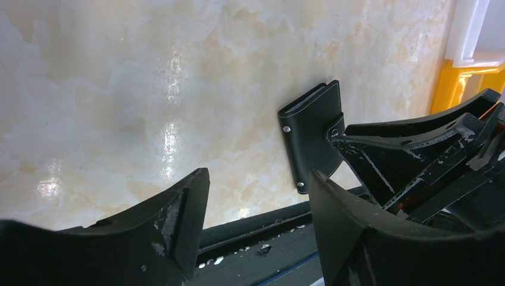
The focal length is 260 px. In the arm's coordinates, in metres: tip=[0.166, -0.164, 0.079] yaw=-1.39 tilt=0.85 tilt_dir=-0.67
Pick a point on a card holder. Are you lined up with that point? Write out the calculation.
Card holder: pixel (311, 117)
Where the gripper would land if lowered straight down: (199, 145)
Error right in the picture ≈ 0.114 m
Error up in the picture ≈ 0.007 m
Picture right, in the arm's axes = (cos(yaw), sin(yaw)) = (cos(-1.39), sin(-1.39)) = (0.180, -0.984)
Picture up, in the arm's axes = (-sin(yaw), cos(yaw)) = (0.984, 0.180)
Move = error right * picture right + error up * picture up = 0.114 * (0.180, -0.984) + 0.007 * (0.984, 0.180) = (0.027, -0.111) m
New position = tip + move = (0.166, -0.164) + (0.027, -0.111) = (0.193, -0.275) m
Distance to move = sqrt(0.027^2 + (-0.111)^2) = 0.114 m
Lined up (within 0.02 m)? 0.114 >= 0.02, so no
